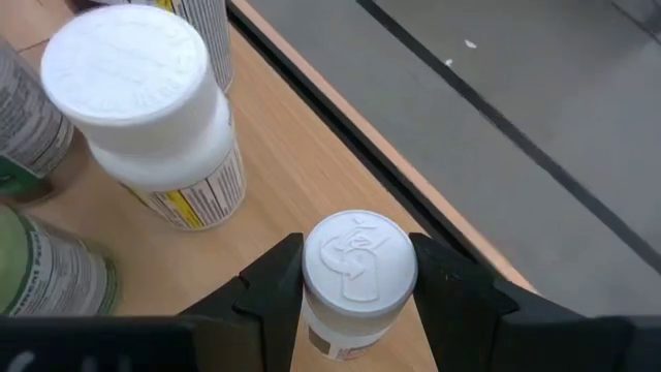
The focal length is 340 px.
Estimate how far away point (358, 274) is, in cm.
9.1
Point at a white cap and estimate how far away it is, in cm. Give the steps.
Position in the image: (358, 253)
Edge pixels: (359, 210), (359, 316)
Apparent span = 316 − 210 = 106 px
Actual span ≈ 3.1 cm
Depth = focal length × actual span / apparent span = 340 × 3.1 / 106 = 9.9 cm
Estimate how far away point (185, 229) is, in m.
0.168
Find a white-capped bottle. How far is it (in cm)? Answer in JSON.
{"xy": [127, 72], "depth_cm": 9.1}
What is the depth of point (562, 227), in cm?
116.8
